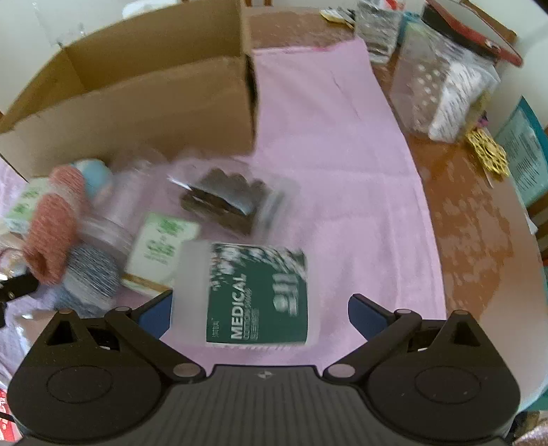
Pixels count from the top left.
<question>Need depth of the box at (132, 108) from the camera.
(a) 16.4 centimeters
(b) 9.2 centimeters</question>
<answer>a</answer>
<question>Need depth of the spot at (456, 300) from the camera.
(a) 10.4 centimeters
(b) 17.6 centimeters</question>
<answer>b</answer>
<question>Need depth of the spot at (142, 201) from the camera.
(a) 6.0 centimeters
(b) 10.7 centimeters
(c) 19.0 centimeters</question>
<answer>c</answer>
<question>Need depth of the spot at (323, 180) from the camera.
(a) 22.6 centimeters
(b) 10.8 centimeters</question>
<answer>a</answer>
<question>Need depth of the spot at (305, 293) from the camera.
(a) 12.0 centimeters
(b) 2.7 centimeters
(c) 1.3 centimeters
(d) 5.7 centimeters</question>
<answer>a</answer>
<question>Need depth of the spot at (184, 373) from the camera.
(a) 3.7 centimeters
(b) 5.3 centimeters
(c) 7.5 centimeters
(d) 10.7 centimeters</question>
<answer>b</answer>
